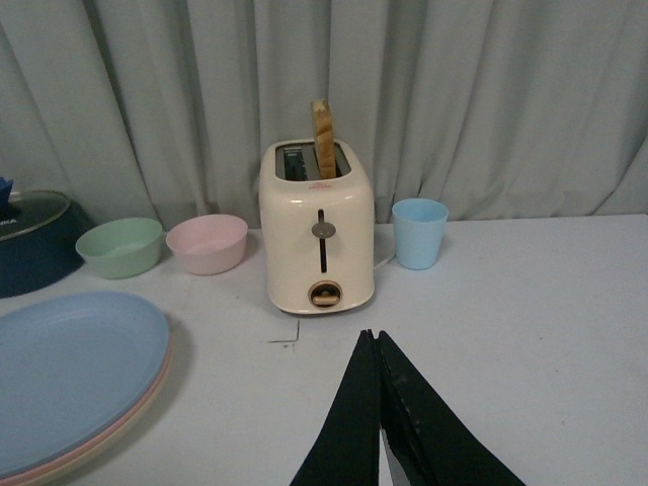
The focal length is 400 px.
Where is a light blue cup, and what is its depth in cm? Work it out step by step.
Location: (420, 231)
Opposite edges: (420, 198), (420, 269)
Span in pixels = 269 - 198 = 71 px
True span ~ 10.4 cm
Distance = focal length * true span / span in pixels = 400 * 10.4 / 71 = 58.6 cm
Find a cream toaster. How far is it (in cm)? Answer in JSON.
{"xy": [316, 238], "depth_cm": 42.9}
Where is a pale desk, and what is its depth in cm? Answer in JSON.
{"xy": [527, 305], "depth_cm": 51.2}
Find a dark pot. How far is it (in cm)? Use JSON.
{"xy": [30, 244], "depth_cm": 53.3}
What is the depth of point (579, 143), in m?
0.616
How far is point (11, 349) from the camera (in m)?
0.447
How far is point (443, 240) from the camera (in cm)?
65.4
